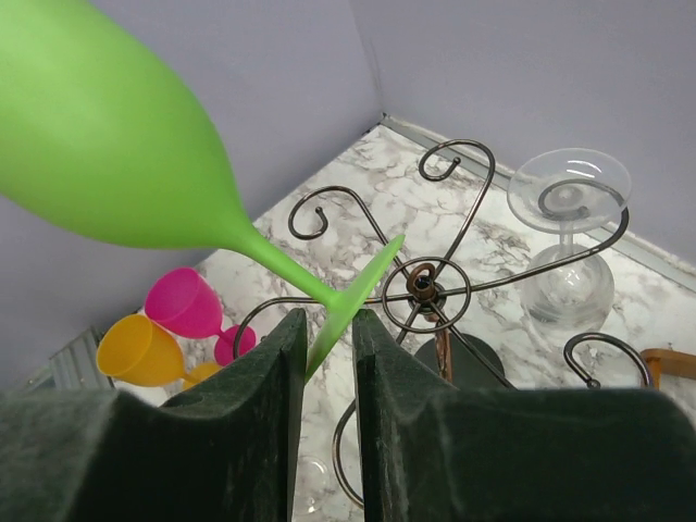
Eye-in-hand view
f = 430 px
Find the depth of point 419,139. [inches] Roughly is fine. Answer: 33 inches
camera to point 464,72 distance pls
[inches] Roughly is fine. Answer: 26 inches
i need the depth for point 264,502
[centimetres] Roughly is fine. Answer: 7 centimetres
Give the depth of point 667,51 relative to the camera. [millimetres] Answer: 419 millimetres
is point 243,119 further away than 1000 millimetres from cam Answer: No
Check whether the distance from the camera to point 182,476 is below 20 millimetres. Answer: No
